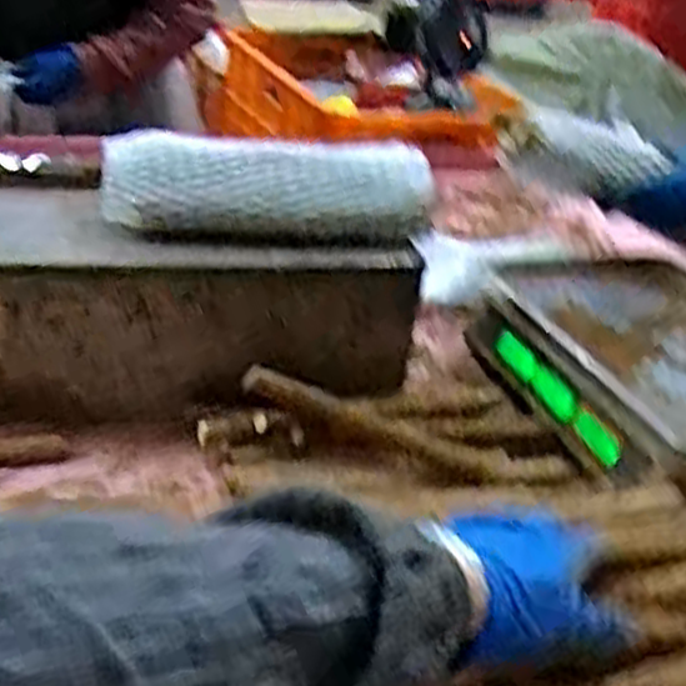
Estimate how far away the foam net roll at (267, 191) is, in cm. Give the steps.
Endpoints: (100, 178), (436, 193)
Physical span ≈ 30.5 cm
Span in pixels = √((436 - 100)² + (193 - 178)²) = 336 px
Focal length ≈ 950 px
Depth = focal length × physical span / span in pixels = 950 × 30.5 / 336 = 86.2 cm
